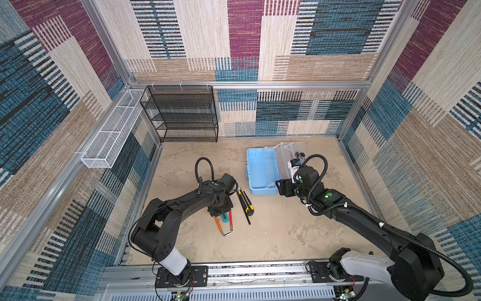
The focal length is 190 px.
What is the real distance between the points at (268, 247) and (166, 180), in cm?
62.7
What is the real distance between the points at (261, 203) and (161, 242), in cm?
58.2
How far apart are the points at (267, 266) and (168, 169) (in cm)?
72.1
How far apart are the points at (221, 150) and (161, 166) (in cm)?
36.4
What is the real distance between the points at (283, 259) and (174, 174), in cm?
70.5
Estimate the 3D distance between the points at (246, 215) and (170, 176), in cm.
47.5
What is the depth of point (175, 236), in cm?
48.4
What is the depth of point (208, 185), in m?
0.654
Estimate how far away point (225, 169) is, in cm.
107.6
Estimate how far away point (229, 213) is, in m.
0.910
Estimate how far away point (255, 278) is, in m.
0.745
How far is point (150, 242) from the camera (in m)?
0.451
